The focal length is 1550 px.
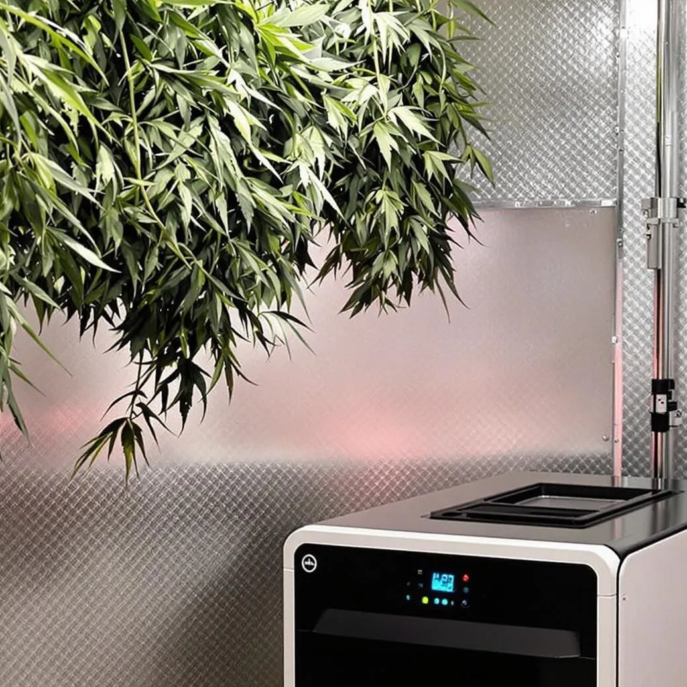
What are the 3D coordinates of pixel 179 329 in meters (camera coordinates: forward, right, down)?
(2.71, -0.29, -0.02)

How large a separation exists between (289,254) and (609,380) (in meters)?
1.10

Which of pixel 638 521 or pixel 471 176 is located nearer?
pixel 638 521

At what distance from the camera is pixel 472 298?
12.9 ft

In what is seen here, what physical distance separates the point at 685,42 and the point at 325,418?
4.17 feet

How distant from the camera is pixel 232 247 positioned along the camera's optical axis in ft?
8.98

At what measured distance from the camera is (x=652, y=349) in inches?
150

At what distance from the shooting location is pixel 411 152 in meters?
3.34

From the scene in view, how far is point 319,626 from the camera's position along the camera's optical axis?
291 centimetres

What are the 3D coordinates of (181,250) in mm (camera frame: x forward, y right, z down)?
(2642, -273, -154)

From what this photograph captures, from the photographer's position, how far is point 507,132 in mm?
3997

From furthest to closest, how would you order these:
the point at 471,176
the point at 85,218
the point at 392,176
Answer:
1. the point at 471,176
2. the point at 392,176
3. the point at 85,218

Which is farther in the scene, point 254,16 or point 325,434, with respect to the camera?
point 325,434

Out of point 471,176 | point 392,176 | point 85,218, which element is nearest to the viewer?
point 85,218

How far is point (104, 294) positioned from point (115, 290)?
3 cm

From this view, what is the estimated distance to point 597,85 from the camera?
3.93m

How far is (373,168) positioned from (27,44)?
1.17 meters

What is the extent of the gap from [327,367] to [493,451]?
1.55ft

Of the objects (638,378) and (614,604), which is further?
(638,378)

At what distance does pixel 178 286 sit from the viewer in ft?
8.83

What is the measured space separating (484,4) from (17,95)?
2.11 meters

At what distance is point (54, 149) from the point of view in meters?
2.44

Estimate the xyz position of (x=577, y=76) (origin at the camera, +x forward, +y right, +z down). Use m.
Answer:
(3.94, 0.58, -0.66)
